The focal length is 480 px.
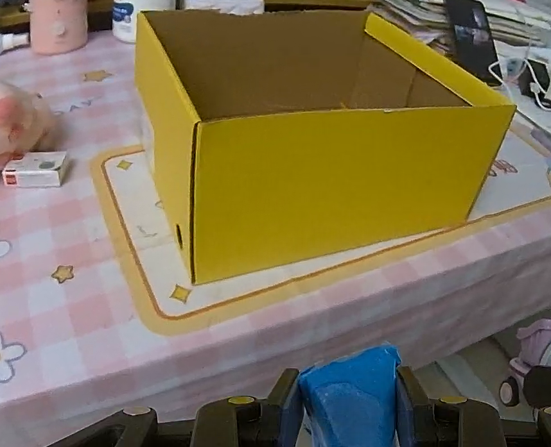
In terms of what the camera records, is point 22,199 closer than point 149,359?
No

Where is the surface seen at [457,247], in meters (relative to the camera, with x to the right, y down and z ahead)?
(0.149, 0.018, 0.375)

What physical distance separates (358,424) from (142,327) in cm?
19.3

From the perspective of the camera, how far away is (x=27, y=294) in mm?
289

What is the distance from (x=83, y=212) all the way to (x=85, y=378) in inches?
5.82

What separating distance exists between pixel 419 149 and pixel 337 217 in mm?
72

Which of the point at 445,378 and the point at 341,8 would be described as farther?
the point at 445,378

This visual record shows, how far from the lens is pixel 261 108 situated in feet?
1.64

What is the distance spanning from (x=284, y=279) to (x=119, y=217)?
13.6 centimetres

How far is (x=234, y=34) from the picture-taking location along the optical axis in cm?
43.2

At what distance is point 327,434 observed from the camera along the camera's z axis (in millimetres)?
120

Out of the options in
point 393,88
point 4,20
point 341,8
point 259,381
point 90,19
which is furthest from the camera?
point 341,8

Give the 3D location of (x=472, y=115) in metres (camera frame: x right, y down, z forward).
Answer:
(0.134, -0.078, 0.308)

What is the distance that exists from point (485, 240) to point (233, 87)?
28.2 centimetres

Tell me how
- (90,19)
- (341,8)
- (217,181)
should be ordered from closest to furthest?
(217,181) → (90,19) → (341,8)

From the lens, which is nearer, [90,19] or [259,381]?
[259,381]

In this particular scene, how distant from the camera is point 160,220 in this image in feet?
1.17

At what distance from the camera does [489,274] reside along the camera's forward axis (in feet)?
1.29

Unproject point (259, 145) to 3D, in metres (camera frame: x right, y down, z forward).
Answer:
(-0.009, -0.042, 0.261)

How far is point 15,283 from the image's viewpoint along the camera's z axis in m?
0.29

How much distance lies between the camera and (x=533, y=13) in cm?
73.8

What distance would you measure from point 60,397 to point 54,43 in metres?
0.52

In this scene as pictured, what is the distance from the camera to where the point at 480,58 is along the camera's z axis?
663 mm
